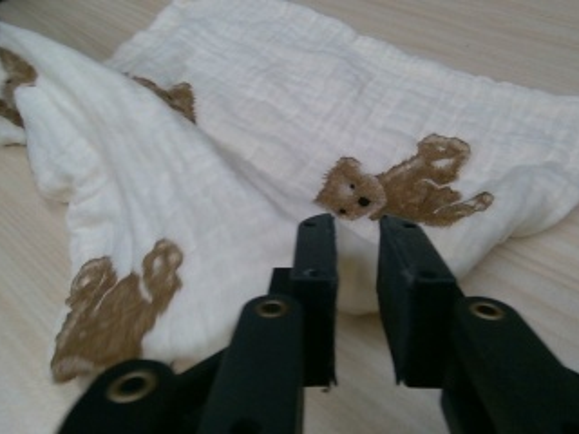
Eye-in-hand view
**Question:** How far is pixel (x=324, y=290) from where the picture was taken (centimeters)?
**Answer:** Looks like 7.4 centimeters.

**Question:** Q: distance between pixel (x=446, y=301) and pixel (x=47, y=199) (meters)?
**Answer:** That's roughly 0.198 meters.

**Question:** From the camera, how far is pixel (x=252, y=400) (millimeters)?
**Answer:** I'd estimate 51 millimeters.

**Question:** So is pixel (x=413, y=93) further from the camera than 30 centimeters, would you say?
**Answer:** no

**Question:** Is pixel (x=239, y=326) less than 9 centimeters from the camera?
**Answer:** yes

